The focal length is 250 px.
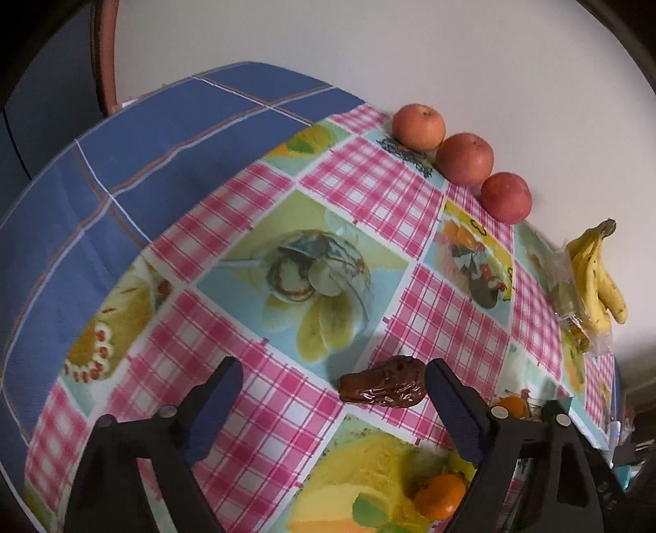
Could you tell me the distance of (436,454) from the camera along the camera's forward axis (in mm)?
140

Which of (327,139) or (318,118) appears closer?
(327,139)

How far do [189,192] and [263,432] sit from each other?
0.602 ft

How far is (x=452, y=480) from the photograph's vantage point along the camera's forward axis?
0.359 feet

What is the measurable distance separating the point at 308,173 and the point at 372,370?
171 millimetres

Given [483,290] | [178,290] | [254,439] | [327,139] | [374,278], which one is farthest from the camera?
[327,139]

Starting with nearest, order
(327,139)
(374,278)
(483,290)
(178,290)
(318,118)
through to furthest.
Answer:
(178,290) < (374,278) < (483,290) < (327,139) < (318,118)

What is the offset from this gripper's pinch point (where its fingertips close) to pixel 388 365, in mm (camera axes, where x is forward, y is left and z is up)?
(6, -32, -9)

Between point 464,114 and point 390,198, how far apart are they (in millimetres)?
231

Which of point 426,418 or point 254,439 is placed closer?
point 254,439

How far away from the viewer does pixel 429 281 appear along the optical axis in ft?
0.641

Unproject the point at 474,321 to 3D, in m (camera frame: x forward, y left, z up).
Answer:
(0.193, -0.124, -0.028)

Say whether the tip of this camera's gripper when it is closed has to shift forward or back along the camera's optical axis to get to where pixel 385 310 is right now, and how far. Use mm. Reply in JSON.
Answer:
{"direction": "forward", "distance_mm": 44}

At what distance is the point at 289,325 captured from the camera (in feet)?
0.499

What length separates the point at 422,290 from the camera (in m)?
0.190

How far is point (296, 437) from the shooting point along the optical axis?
0.126 m

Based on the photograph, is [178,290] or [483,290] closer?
[178,290]

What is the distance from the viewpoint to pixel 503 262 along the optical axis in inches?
9.48

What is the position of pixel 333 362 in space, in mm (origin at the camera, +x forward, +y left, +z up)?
(150, 0, -45)

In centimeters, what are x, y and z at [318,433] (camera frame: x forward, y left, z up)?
(13.0, 0.8, -8.5)

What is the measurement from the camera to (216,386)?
80mm

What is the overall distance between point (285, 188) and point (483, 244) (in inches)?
8.36

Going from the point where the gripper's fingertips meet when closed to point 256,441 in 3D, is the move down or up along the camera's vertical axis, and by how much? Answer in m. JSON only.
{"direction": "down", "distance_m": 0.051}

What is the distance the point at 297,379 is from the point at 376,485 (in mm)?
89

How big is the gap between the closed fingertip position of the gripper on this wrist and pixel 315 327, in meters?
0.030

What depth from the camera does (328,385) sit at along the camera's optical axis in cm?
14.3

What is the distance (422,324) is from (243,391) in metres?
0.131
